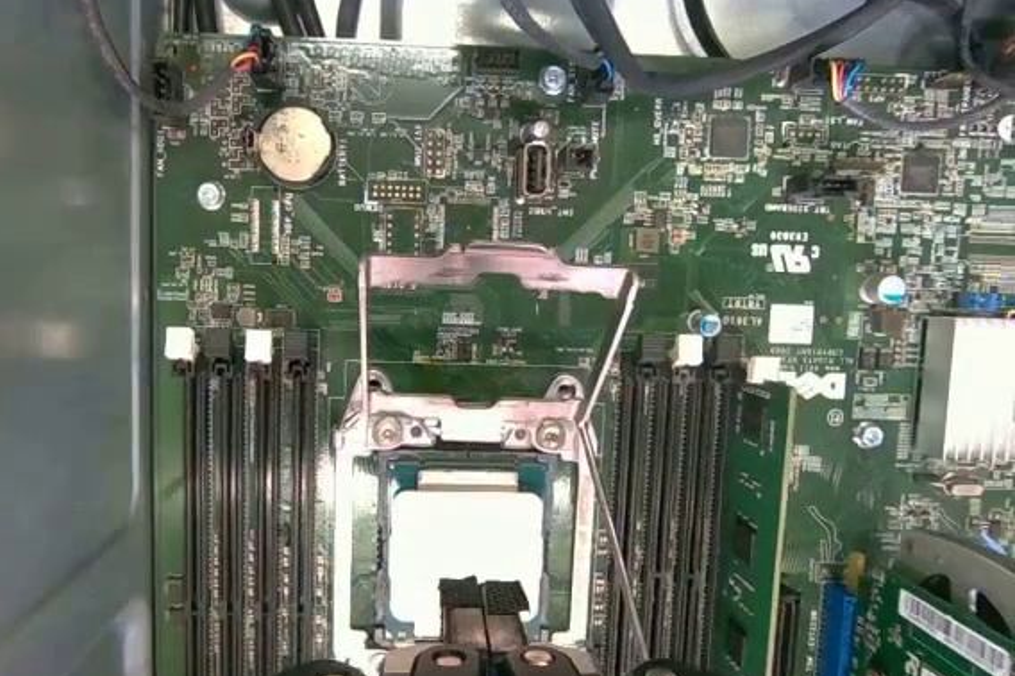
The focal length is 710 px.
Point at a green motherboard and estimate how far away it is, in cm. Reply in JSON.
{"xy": [806, 256], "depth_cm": 20.8}
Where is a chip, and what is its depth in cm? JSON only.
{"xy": [726, 131], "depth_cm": 20.4}
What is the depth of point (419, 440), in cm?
20.3
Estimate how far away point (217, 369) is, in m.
0.19
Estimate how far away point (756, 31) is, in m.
0.21
